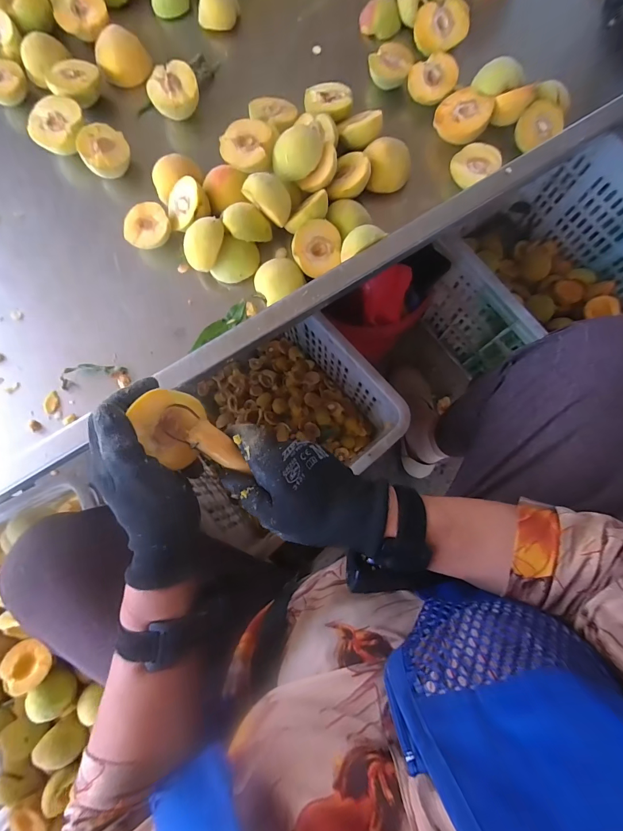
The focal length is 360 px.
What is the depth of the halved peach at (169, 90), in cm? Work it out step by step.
Edge pixels: (174, 59), (174, 121)
Real span ≈ 8.1 cm
Apparent span = 121 − 59 = 62 px
Depth = focal length × real span / apparent span = 360 × 8.1 / 62 = 47.0 cm
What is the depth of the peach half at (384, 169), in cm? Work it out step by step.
Edge pixels: (387, 136), (387, 195)
Real span ≈ 7.1 cm
Apparent span = 195 − 136 = 59 px
Depth = focal length × real span / apparent span = 360 × 7.1 / 59 = 43.3 cm
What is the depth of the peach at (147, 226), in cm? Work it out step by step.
Edge pixels: (147, 201), (147, 250)
Real span ≈ 5.9 cm
Apparent span = 250 − 201 = 49 px
Depth = focal length × real span / apparent span = 360 × 5.9 / 49 = 43.3 cm
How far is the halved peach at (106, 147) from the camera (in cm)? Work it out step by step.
Edge pixels: (103, 123), (104, 179)
Real span ≈ 7.0 cm
Apparent span = √((104 − 103)² + (179 − 123)²) = 56 px
Depth = focal length × real span / apparent span = 360 × 7.0 / 56 = 45.0 cm
